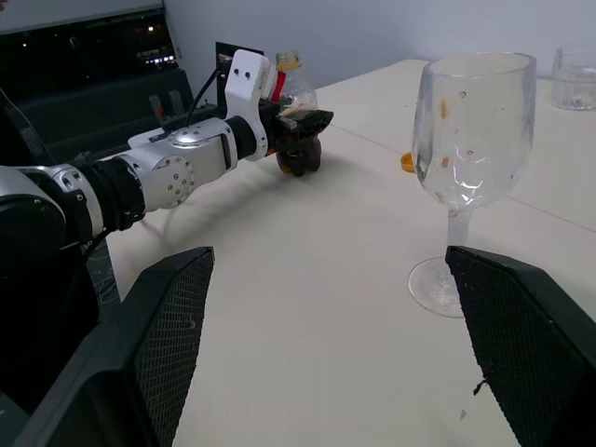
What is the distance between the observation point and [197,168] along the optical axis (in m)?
0.38

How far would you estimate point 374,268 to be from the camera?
342 mm

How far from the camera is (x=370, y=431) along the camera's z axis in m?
0.23

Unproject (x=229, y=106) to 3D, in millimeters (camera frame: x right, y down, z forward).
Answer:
(-74, -139, 428)

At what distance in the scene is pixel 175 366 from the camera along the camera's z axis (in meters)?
0.07

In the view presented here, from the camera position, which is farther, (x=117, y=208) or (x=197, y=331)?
(x=117, y=208)

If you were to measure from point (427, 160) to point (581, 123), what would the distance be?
463 millimetres

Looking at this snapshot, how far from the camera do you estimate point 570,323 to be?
0.06 metres

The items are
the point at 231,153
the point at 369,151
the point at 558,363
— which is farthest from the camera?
the point at 369,151

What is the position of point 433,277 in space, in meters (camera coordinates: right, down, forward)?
(0.124, 0.046, 0.322)

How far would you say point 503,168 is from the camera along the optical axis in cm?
21.3

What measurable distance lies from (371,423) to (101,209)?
0.27 meters

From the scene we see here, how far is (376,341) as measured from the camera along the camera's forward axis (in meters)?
0.28

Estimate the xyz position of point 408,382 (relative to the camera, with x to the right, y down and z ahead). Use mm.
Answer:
(79, 107, 250)

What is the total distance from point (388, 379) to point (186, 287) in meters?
0.21

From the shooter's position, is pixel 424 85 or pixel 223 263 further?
pixel 223 263

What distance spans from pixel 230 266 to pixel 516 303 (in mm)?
324

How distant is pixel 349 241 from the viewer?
38.1 cm

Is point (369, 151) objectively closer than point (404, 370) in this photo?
No

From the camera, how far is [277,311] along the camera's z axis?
1.041ft

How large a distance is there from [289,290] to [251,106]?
0.679 feet

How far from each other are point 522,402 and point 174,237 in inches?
15.88

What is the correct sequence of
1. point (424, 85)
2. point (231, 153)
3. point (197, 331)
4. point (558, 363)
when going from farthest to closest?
point (231, 153), point (424, 85), point (197, 331), point (558, 363)
